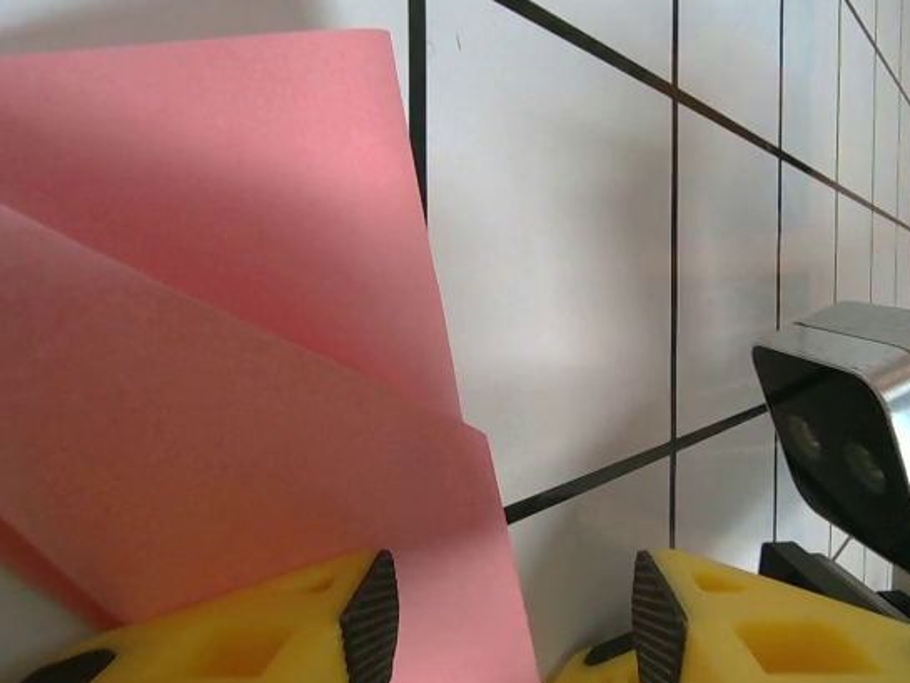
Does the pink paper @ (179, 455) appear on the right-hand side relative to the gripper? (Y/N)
N
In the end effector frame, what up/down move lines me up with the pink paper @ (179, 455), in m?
0.029 meters up
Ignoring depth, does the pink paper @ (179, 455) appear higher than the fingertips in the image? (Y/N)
Y
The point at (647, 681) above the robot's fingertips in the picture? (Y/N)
N
